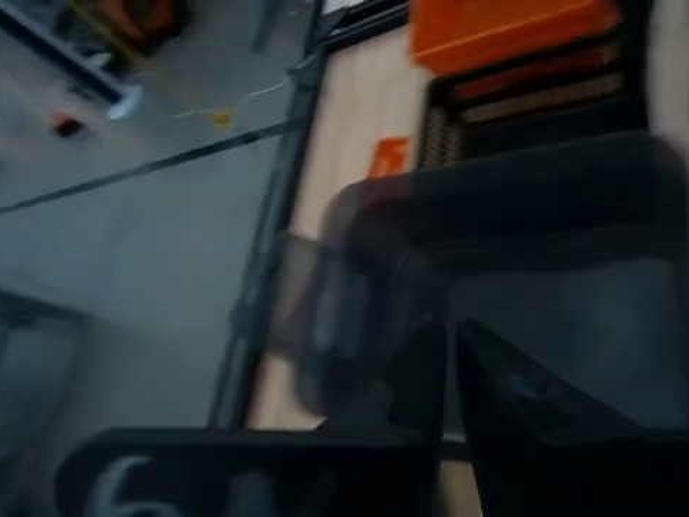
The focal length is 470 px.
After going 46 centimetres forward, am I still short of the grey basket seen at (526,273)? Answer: no
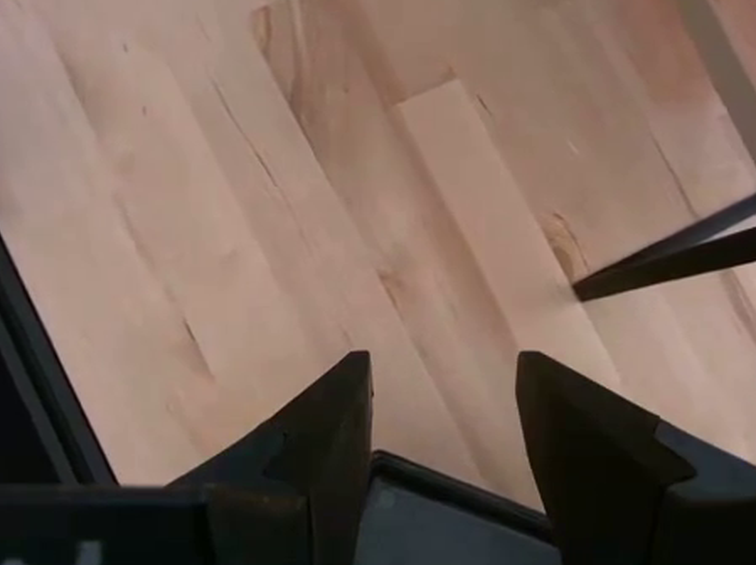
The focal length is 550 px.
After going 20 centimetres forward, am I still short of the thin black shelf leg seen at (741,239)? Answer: no
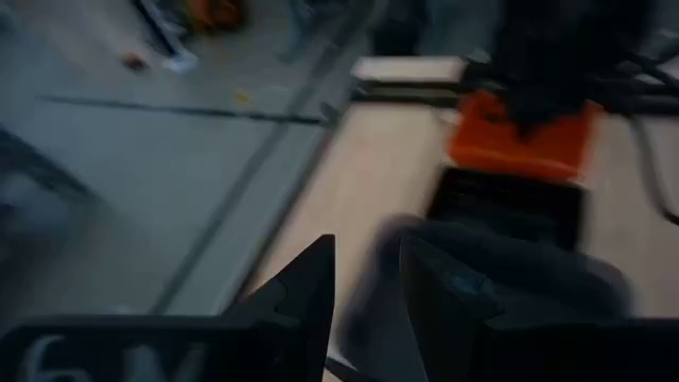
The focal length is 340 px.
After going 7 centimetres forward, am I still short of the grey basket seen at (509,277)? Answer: yes
